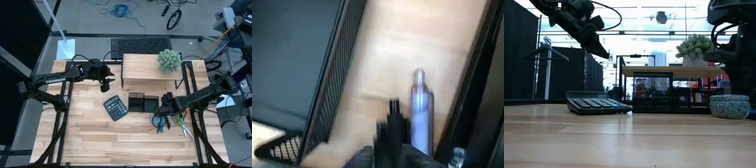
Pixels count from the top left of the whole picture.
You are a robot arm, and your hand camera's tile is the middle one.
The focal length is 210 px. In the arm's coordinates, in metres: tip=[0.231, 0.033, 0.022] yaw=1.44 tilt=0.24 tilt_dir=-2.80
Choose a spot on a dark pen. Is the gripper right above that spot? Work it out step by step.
Dark pen: pixel (392, 139)
Where the gripper would land: (387, 140)
Offset right in the picture ≈ 0.003 m
Offset up in the picture ≈ 0.001 m
Picture right, in the arm's axes = (cos(yaw), sin(yaw)) = (cos(1.44), sin(1.44)) = (0.130, 0.991)
Picture up, in the arm's axes = (-sin(yaw), cos(yaw)) = (-0.991, 0.130)
Move = offset right × picture right + offset up × picture up = 0.003 × (0.130, 0.991) + 0.001 × (-0.991, 0.130) = (-0.001, 0.003) m
Goal = tip + move = (0.231, 0.033) + (-0.001, 0.003) = (0.230, 0.036) m
Length of the move = √((-0.001)² + 0.003²) = 0.003 m
Lined up (within 0.02 m)? 0.003 < 0.02, so yes
